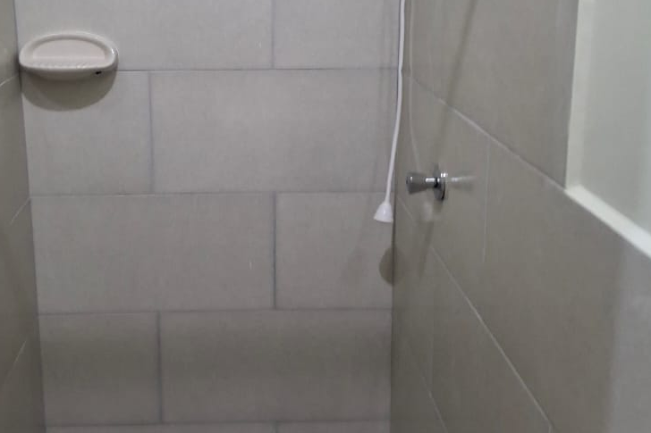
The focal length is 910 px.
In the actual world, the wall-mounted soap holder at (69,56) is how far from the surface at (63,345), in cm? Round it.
I'd say 61 cm.
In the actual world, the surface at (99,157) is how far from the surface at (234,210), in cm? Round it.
I'd say 29 cm.
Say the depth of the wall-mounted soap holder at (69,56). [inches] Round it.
69 in from the camera.
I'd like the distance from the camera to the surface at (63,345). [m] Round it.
Looks like 1.88 m.
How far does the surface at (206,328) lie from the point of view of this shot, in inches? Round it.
The depth is 74 in.
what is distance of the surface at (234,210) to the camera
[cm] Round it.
Around 183 cm.
